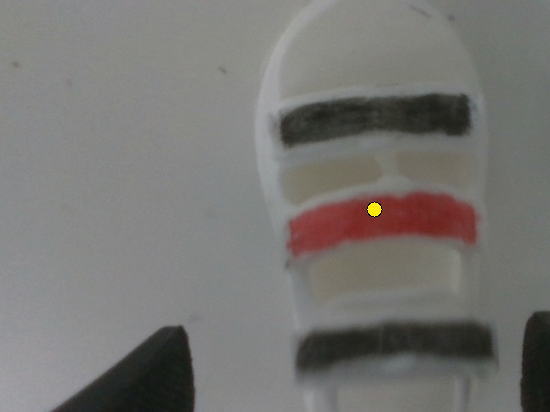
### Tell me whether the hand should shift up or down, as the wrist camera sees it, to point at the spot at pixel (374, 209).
Up.

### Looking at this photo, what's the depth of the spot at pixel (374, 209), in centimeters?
About 12.7 cm.

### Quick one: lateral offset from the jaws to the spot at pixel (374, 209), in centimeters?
Right 0.3 cm.

